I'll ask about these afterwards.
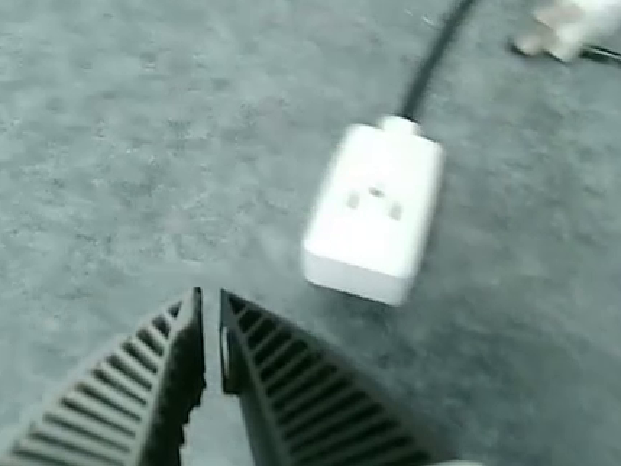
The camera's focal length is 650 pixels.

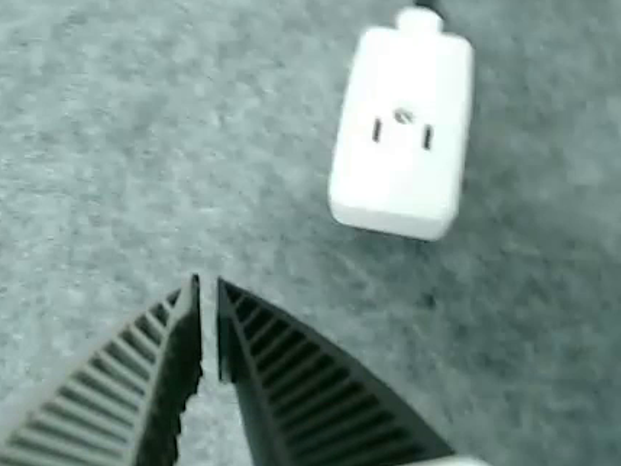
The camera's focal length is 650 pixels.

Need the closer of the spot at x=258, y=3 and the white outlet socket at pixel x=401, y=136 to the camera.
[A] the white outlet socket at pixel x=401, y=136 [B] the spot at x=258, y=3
[A]
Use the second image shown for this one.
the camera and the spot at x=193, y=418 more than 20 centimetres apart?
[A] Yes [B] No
[B]
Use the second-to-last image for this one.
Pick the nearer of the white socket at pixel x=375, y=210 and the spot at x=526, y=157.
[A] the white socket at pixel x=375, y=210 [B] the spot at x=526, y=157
[A]
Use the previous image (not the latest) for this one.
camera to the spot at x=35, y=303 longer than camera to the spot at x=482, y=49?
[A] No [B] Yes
[A]
